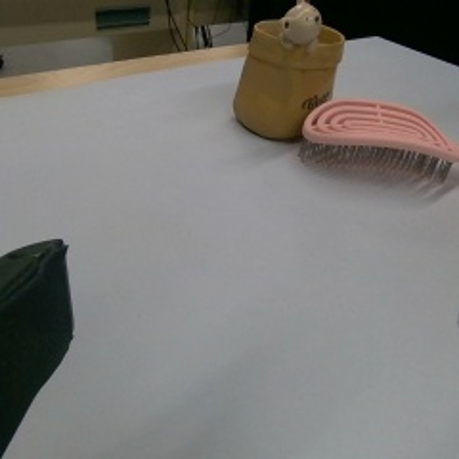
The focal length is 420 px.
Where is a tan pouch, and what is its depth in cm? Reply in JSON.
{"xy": [287, 73], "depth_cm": 31.3}
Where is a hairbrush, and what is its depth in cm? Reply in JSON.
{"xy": [366, 136], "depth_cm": 30.6}
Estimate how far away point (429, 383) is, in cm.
18.6
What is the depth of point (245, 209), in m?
0.272
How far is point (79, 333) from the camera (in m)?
0.186
